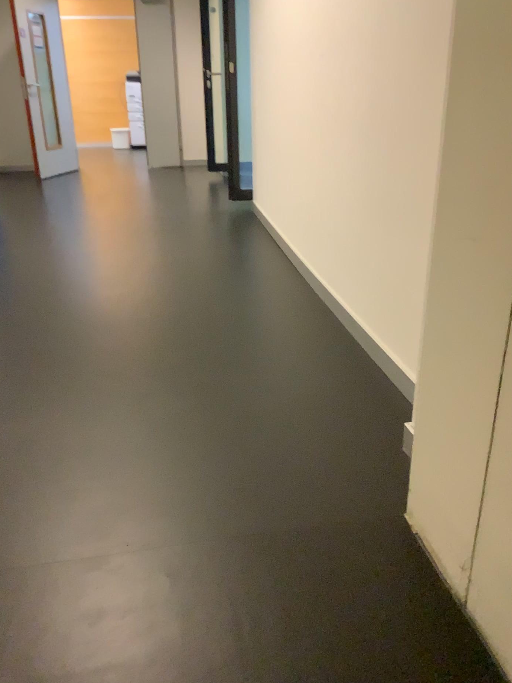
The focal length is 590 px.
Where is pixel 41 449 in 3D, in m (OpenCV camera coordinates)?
(-0.62, 0.31, 1.70)

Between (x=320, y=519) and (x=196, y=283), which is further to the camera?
(x=196, y=283)

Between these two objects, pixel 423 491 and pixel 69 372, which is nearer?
pixel 423 491

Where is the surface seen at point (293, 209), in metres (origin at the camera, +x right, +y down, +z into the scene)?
(0.21, -0.75, 3.31)

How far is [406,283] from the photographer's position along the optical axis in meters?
1.86

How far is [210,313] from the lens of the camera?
269cm

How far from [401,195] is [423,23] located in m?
0.48

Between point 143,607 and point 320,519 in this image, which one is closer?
point 143,607

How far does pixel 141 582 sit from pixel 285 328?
1.45 metres

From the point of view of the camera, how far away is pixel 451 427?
113 centimetres

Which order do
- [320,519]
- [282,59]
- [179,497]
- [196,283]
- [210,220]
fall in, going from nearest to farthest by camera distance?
1. [320,519]
2. [179,497]
3. [196,283]
4. [282,59]
5. [210,220]

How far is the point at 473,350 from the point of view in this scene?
3.32 ft

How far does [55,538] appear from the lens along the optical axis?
1.36 meters

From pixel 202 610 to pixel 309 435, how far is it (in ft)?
2.24

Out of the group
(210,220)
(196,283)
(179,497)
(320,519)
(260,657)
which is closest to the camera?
(260,657)

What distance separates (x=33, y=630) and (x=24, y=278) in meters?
2.45

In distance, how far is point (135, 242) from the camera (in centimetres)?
395

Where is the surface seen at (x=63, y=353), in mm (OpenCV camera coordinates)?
(-758, 45, 2324)

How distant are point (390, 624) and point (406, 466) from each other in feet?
1.63

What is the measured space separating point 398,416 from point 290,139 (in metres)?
2.01

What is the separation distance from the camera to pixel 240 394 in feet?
6.52

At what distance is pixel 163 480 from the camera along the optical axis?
5.11 feet

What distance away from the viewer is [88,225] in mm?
4451
